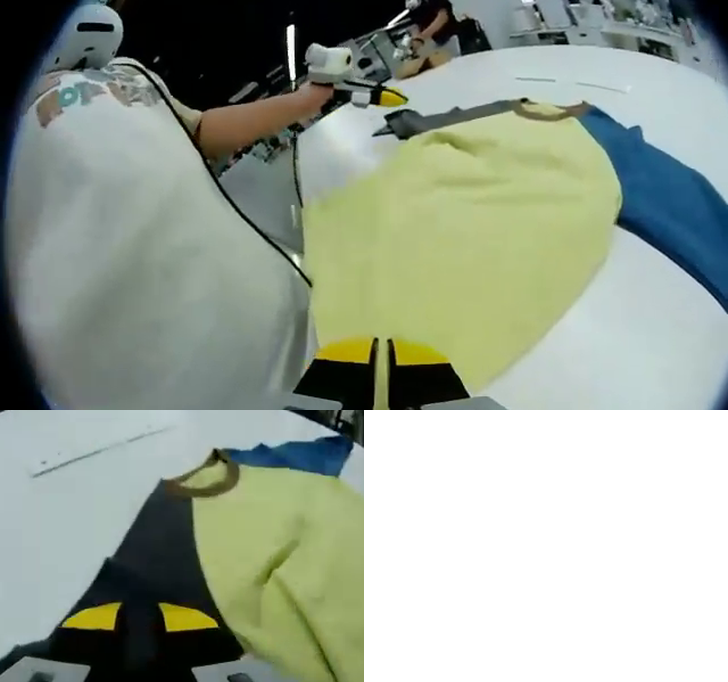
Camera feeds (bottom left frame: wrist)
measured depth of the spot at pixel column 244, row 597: 20.4 centimeters
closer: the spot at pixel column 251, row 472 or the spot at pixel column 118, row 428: The spot at pixel column 251, row 472
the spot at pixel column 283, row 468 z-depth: 35.0 centimeters
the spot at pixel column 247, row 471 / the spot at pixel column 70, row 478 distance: 26.6 centimeters
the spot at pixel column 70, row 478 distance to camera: 30.7 centimeters
